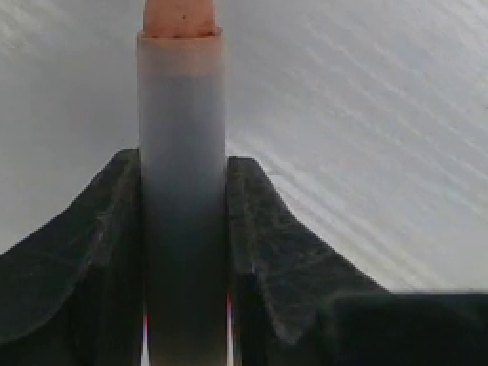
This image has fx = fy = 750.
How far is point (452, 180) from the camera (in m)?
0.182
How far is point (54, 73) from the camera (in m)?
0.164
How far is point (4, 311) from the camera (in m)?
0.076
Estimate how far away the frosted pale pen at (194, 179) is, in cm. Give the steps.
Actual size ≈ 1.3 cm
Edges: (143, 181), (223, 179)
Size in the image = sqrt((223 - 143)^2 + (181 - 179)^2) = 80 px
Distance from the camera = focal length * actual size / size in the image = 750 * 1.3 / 80 = 12.2 cm
